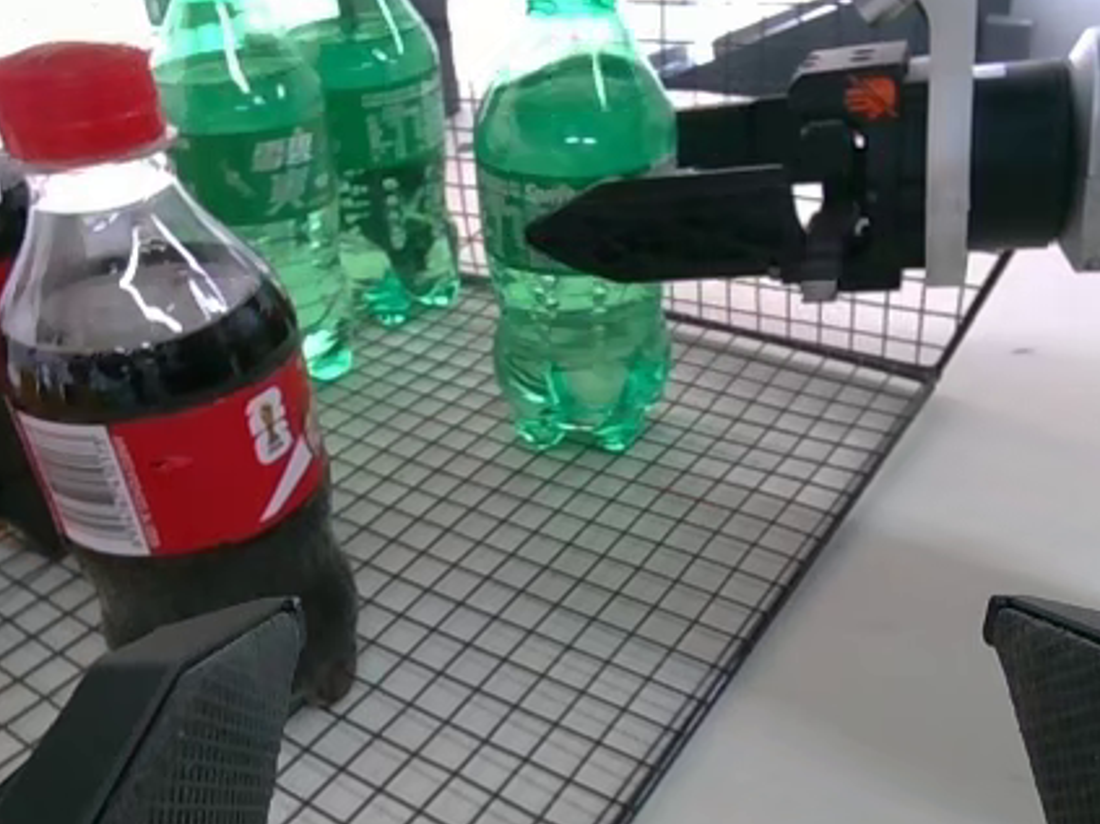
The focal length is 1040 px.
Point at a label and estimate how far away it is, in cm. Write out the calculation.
Location: (201, 476)
Edge pixels: (48, 493), (318, 438)
Apparent span = sqrt((318 - 48)^2 + (493 - 438)^2) = 276 px
Real span ≈ 5.7 cm
Distance = focal length * real span / apparent span = 1040 * 5.7 / 276 = 21.5 cm
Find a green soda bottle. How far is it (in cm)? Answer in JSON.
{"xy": [578, 113], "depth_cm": 28.1}
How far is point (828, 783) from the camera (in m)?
0.241
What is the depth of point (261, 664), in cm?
9.3
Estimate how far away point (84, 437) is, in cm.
20.3
